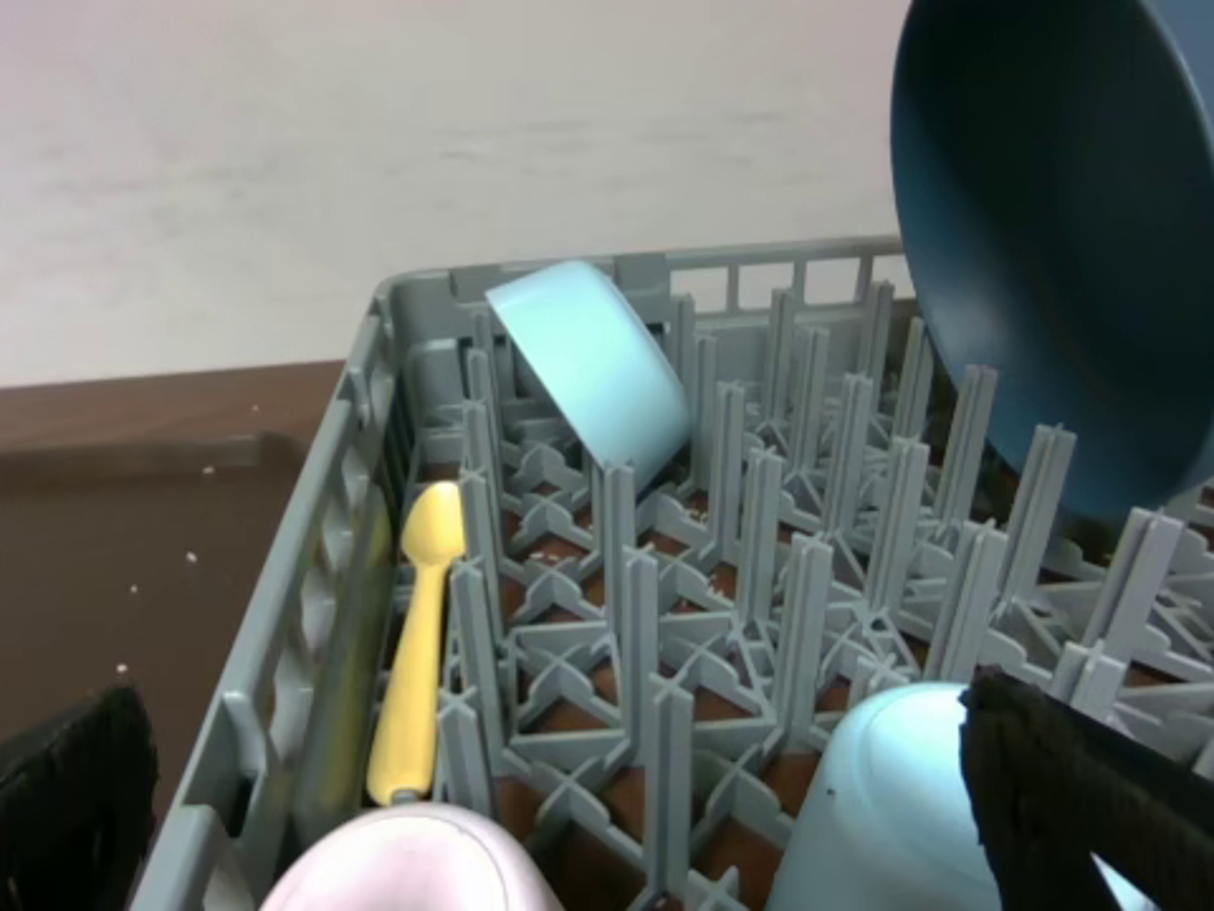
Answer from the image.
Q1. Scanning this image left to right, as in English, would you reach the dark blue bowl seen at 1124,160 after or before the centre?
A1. after

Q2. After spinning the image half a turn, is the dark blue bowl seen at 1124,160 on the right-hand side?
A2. no

